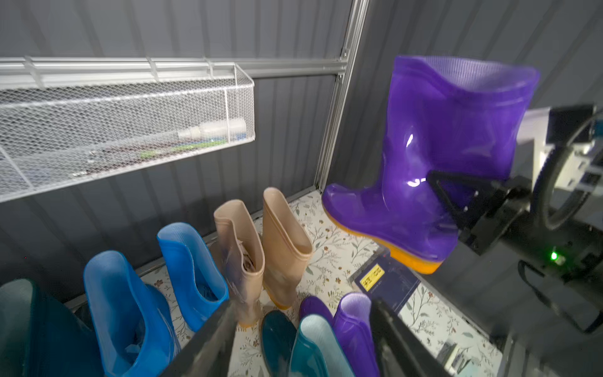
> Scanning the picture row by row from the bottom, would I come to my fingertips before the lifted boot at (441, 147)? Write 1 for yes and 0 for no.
1
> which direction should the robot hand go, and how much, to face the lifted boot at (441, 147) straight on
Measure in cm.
right 17.0 centimeters, then up 1.3 centimeters
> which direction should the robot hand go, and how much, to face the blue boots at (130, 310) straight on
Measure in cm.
left 28.2 centimeters, then down 23.7 centimeters
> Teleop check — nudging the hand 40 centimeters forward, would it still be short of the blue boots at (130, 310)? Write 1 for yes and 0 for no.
0
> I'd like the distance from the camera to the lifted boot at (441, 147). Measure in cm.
about 25.6 centimeters
